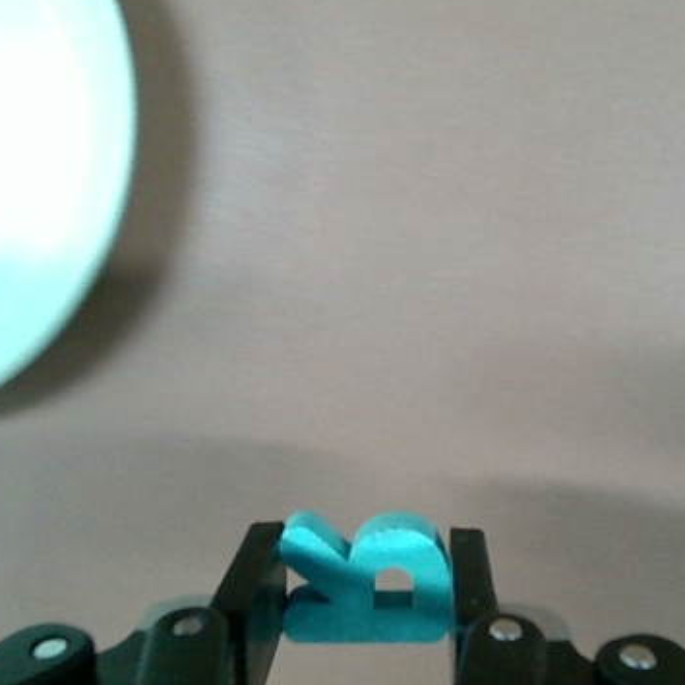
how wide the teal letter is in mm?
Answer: 29 mm
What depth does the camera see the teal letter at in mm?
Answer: 145 mm
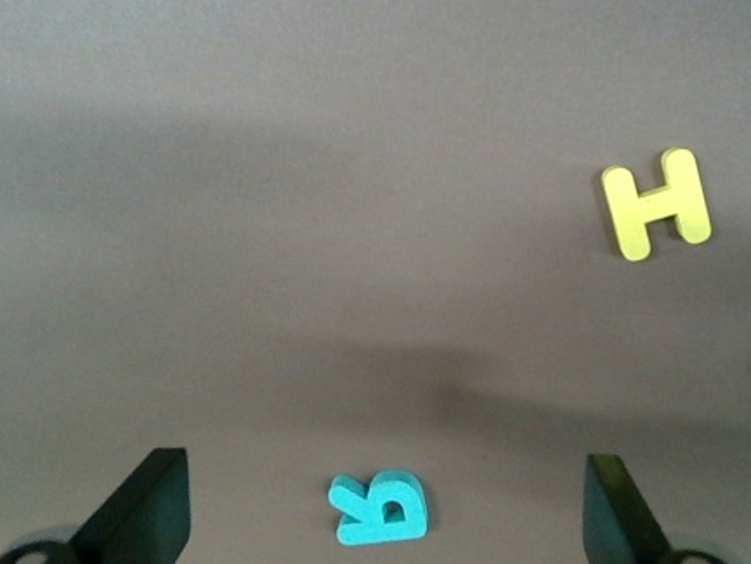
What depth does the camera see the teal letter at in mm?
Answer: 248 mm
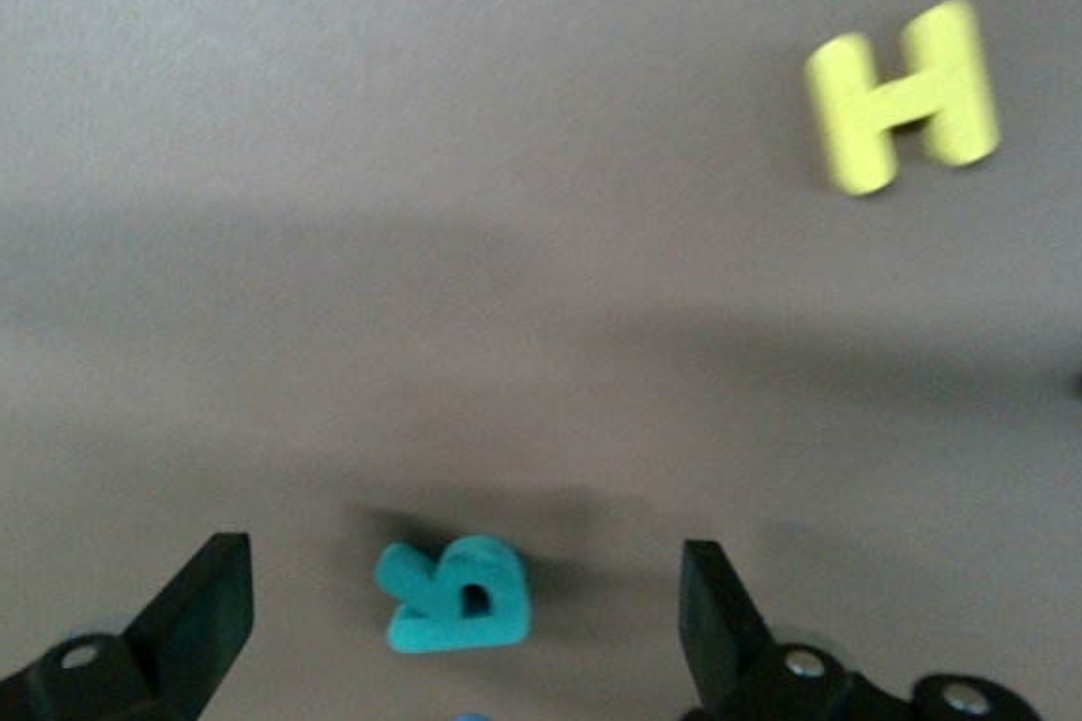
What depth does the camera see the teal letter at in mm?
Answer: 172 mm
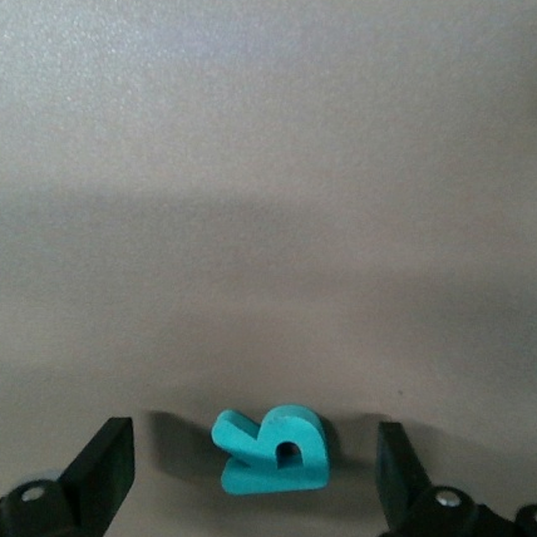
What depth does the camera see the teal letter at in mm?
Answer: 147 mm
